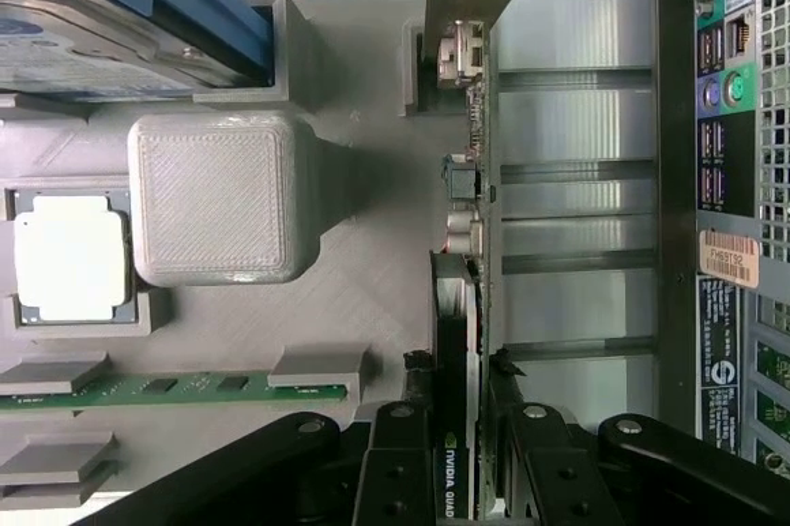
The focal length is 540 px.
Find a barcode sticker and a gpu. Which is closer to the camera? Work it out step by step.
Barcode sticker: pixel (728, 260), depth ≈ 20.0 cm
Gpu: pixel (461, 308), depth ≈ 13.9 cm
Comparison: 13.9 < 20.0
Answer: gpu
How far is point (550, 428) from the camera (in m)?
0.099
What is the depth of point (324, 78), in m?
0.224
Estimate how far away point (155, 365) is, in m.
0.229
